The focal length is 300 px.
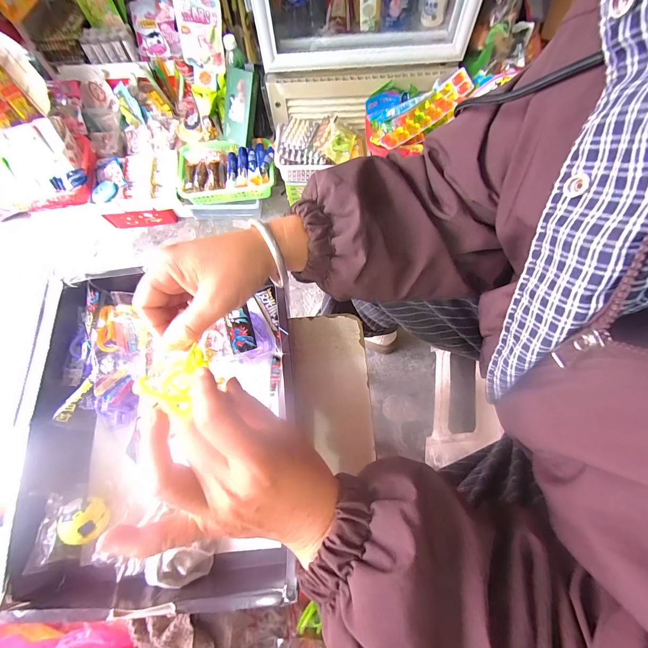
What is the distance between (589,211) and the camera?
0.473 ft

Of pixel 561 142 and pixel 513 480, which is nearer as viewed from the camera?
pixel 561 142

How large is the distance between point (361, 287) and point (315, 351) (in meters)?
0.140

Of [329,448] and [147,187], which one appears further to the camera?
[147,187]

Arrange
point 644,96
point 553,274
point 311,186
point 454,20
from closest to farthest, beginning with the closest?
point 644,96 < point 553,274 < point 311,186 < point 454,20

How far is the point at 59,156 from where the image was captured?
0.777 m

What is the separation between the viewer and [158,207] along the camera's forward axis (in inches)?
34.26

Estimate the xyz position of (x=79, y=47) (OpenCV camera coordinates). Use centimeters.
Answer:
(-66.9, -75.9, 82.8)

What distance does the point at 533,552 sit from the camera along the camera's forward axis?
0.684 ft

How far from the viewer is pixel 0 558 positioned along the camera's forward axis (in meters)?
0.433

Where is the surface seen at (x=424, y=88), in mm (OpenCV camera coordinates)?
(265, -622, 800)

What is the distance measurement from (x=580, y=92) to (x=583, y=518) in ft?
0.752

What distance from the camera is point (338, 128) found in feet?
2.771

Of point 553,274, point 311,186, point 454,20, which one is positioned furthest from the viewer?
point 454,20

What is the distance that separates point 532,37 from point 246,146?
0.837m

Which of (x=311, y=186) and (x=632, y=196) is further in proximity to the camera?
(x=311, y=186)

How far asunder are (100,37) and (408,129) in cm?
90.0

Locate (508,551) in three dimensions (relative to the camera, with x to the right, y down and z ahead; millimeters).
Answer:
(125, 154, 205)

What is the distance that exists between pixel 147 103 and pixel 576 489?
49.10 inches

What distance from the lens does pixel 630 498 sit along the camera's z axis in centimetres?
15.7

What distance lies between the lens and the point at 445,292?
0.303 m

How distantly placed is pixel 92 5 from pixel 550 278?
1301 millimetres

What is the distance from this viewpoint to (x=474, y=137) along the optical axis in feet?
0.782
